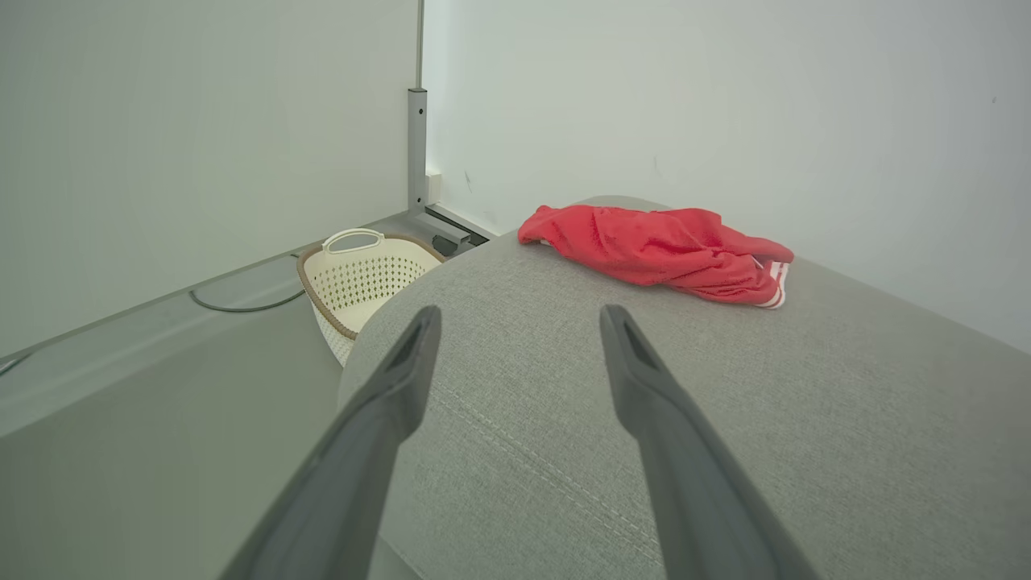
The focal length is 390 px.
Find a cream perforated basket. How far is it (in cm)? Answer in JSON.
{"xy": [352, 279], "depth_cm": 79.7}
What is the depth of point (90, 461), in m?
0.48
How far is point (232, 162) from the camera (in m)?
0.65
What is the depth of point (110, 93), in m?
0.49
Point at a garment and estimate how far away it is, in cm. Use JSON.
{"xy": [674, 248], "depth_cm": 35.7}
